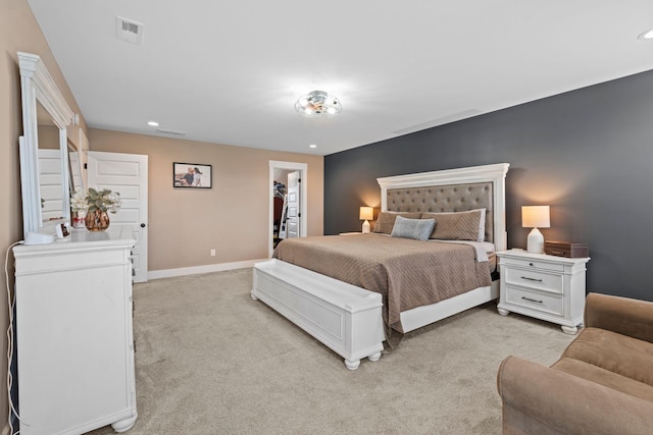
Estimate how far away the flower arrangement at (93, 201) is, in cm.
210.0
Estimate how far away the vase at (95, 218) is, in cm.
208.6
